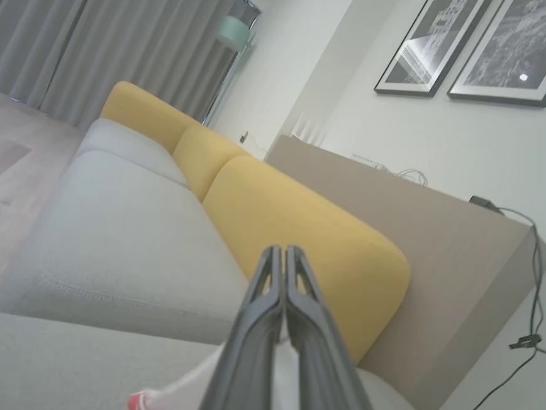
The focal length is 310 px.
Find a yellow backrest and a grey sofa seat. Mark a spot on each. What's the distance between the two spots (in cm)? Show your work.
Yellow backrest: pixel (265, 210), depth ≈ 110.0 cm
Grey sofa seat: pixel (126, 267), depth ≈ 63.0 cm
Offset across the image ≈ 29.0 cm
Depth offset = 110.0 − 63.0 = 47.0 cm
Straight-line distance = √(offset across the image² + depth offset²) = √(29.0² + 47.0²) = 55.2 cm
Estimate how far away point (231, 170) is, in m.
1.473
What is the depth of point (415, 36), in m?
1.706
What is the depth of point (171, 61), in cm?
304.3
